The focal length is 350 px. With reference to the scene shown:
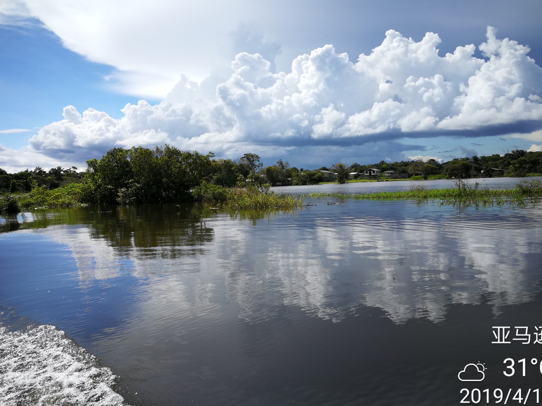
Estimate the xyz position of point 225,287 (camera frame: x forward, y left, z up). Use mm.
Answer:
(8113, 1047, -1941)

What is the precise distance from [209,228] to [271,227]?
333cm

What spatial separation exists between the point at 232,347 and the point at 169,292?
3091mm

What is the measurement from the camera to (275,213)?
26663 mm

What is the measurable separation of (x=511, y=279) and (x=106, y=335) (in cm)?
845

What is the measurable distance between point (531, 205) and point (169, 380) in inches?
1099

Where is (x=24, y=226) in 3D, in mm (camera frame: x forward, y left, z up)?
(22783, 15833, -1519)

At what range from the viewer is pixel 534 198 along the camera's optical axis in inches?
1164

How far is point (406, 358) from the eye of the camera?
4833 mm

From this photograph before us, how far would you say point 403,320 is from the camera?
6016 millimetres

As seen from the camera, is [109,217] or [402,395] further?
[109,217]

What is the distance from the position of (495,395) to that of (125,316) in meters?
5.87

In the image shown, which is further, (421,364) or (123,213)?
(123,213)

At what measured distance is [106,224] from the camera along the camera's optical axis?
22.9 m

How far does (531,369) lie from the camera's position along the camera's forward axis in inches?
182

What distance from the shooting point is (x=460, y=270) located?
8.88 m

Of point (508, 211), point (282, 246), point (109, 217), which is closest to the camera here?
point (282, 246)

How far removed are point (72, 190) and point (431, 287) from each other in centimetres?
4991

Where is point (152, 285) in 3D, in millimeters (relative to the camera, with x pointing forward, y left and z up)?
(8455, 2838, -1976)

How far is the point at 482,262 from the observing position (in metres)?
9.56

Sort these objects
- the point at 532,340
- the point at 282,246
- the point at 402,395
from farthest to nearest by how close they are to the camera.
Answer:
the point at 282,246 → the point at 532,340 → the point at 402,395

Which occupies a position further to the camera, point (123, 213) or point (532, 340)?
point (123, 213)

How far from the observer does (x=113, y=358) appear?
505 cm
